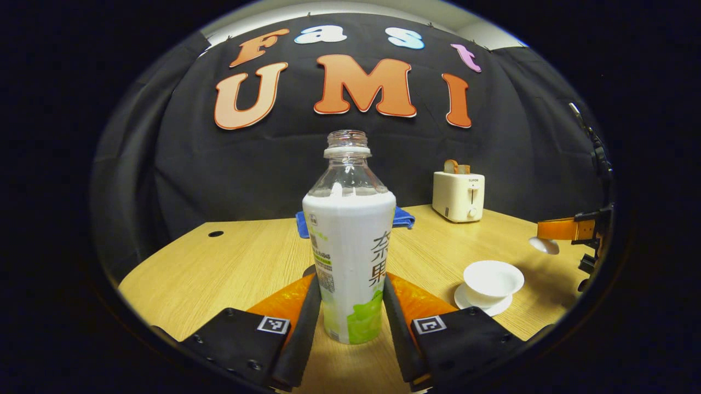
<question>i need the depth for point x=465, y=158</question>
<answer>Estimated at 594 millimetres.</answer>
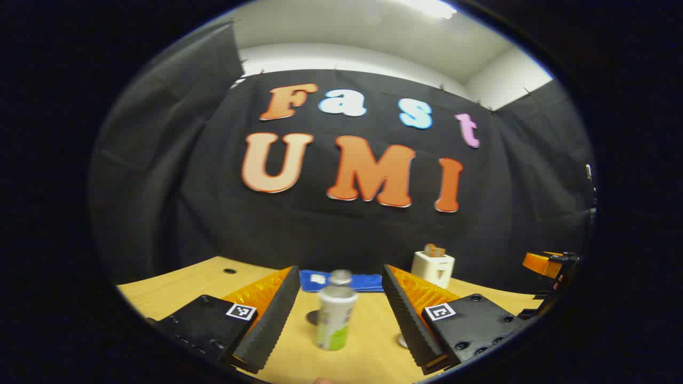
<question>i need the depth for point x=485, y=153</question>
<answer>Estimated at 811 millimetres.</answer>
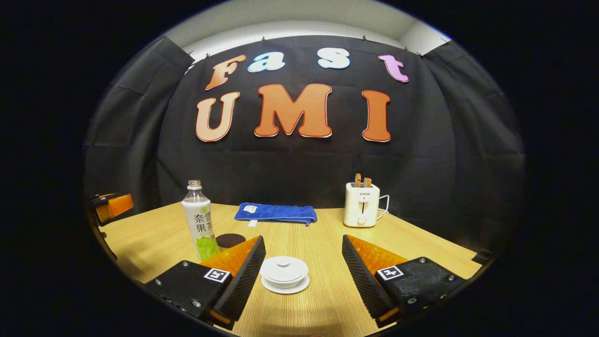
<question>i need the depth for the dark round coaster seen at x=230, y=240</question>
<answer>Estimated at 369 millimetres.</answer>
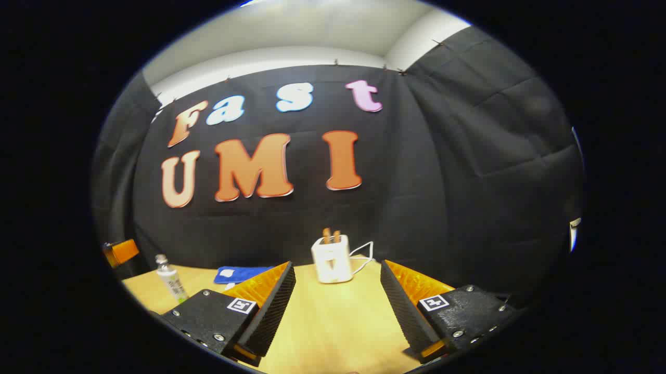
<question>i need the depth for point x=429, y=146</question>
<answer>Estimated at 720 millimetres.</answer>
